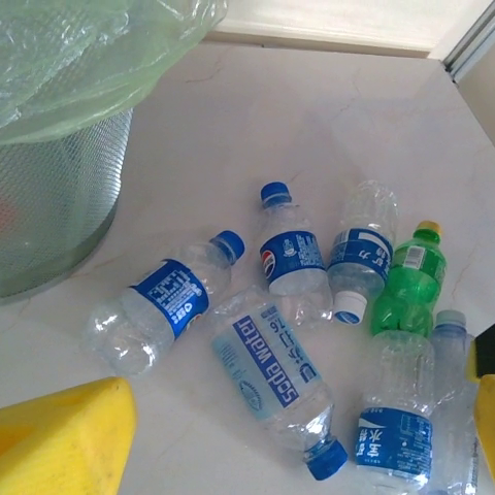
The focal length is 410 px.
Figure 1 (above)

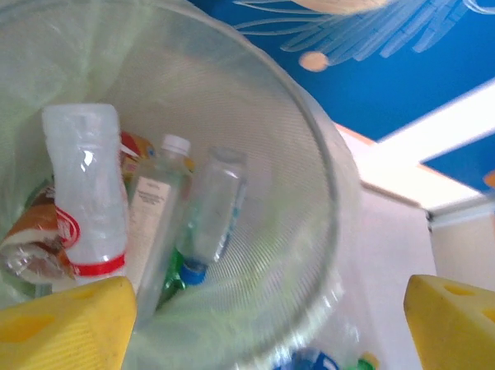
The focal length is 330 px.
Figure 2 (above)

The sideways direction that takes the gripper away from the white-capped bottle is right.
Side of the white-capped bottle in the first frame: right.
